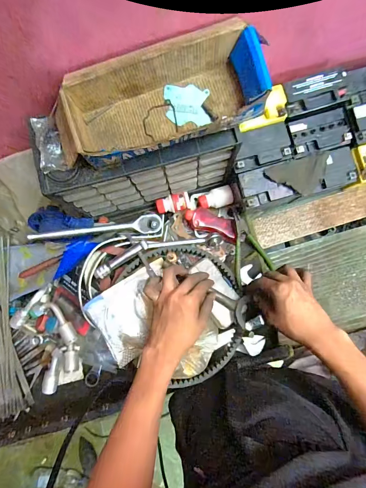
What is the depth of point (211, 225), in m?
0.56
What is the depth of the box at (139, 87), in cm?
38.2
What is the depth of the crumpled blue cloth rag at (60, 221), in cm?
54.9
